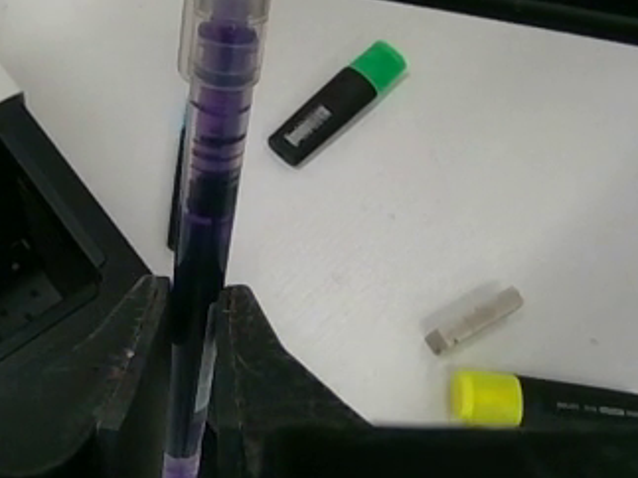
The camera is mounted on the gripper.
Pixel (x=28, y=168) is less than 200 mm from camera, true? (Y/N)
N

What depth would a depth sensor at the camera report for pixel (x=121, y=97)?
about 449 mm

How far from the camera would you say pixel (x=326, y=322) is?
about 422 mm

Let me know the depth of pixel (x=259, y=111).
about 467 mm

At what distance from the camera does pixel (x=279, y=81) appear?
about 479 mm

